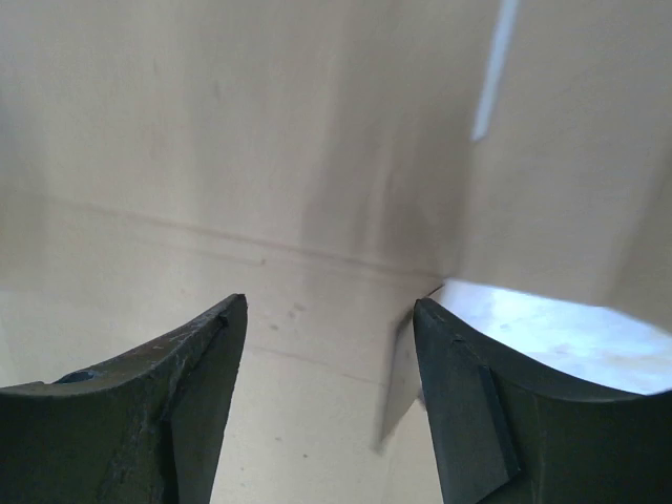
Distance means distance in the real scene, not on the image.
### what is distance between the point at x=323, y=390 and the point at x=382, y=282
71 millimetres

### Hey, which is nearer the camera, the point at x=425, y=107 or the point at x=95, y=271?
The point at x=425, y=107

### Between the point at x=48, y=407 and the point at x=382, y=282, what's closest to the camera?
The point at x=48, y=407

